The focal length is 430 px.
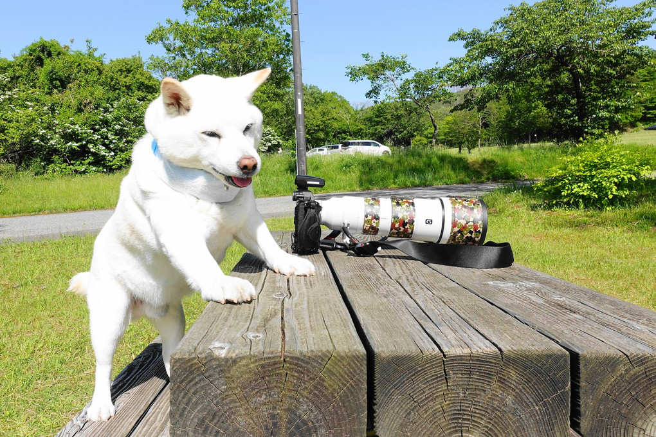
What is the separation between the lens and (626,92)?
47.8 ft

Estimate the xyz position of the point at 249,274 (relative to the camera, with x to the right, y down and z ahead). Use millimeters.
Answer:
(-298, 211, 1634)

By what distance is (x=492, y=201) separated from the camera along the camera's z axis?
8211 mm

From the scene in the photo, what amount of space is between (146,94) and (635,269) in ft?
114

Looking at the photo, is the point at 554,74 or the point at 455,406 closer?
the point at 455,406

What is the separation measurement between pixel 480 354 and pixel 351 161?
44.8 feet

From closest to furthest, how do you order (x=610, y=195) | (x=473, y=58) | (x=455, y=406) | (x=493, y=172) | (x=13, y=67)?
1. (x=455, y=406)
2. (x=610, y=195)
3. (x=473, y=58)
4. (x=493, y=172)
5. (x=13, y=67)

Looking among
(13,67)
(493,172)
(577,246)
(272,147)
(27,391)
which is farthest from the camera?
(13,67)

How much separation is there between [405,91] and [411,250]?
2267cm

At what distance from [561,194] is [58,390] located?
287 inches

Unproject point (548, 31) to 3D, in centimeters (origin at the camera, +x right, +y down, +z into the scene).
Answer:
(585, -494, 1145)

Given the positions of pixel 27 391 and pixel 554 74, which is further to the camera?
pixel 554 74

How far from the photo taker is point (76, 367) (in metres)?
2.82

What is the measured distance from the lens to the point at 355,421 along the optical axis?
877mm

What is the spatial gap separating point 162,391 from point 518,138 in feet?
165

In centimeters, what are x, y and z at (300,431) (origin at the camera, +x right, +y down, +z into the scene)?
(-6, 43, 87)

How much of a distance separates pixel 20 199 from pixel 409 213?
1268 cm

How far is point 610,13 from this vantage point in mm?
12383

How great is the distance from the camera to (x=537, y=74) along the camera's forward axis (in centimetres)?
1315

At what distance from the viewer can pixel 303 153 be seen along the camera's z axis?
29.5 ft

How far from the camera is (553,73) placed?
13711 mm

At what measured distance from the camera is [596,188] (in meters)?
6.79

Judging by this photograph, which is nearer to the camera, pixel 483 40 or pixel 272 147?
pixel 483 40
